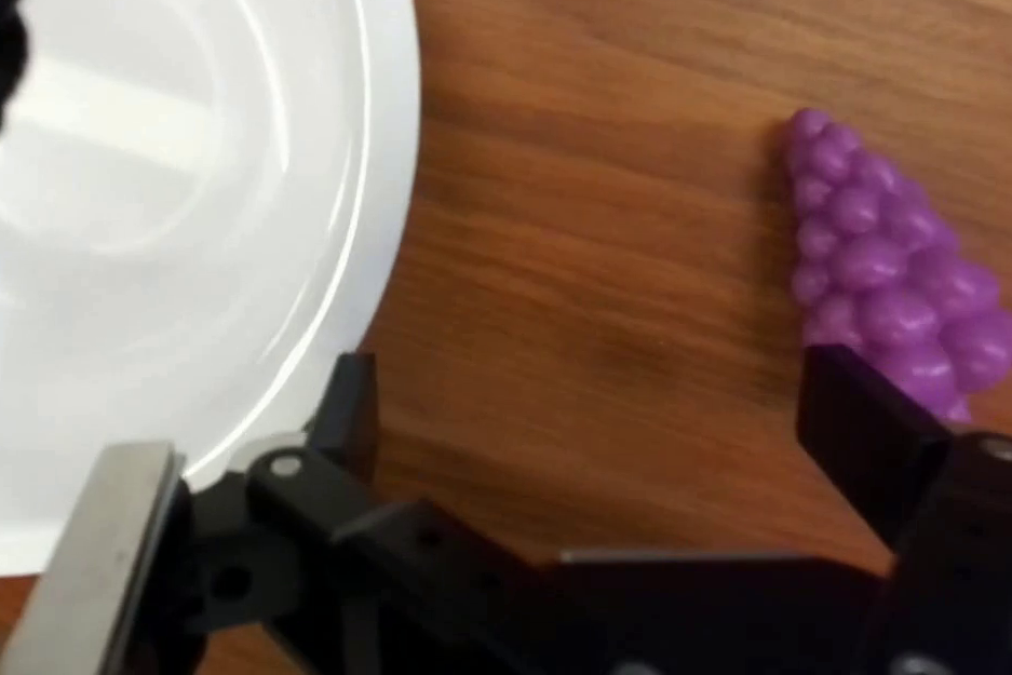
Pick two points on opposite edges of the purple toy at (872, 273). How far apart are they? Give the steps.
Real span ≈ 5.8 cm
Edge pixels: (794, 209), (1003, 379)
Span in pixels = sqrt((1003 - 794)^2 + (379 - 209)^2) = 269 px
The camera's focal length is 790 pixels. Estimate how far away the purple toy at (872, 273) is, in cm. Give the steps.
Depth = focal length * real span / span in pixels = 790 * 5.8 / 269 = 17.0 cm
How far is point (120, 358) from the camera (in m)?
0.232
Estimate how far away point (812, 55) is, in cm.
20.6
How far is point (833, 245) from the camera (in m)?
0.185
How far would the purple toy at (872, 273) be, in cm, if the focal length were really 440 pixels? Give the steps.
Depth = focal length * real span / span in pixels = 440 * 5.8 / 269 = 9.5 cm
